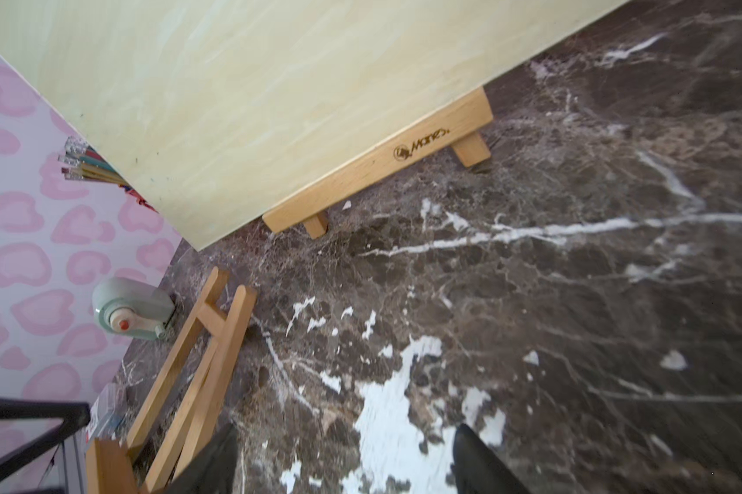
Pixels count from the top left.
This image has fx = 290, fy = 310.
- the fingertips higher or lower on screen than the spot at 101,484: higher
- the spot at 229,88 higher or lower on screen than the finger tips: higher
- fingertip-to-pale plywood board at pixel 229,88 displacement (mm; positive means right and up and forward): -85, 87, 179
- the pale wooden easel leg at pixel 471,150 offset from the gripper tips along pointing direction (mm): 157
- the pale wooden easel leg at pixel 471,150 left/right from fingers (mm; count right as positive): 93
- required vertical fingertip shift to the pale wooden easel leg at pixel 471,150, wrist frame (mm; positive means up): 49
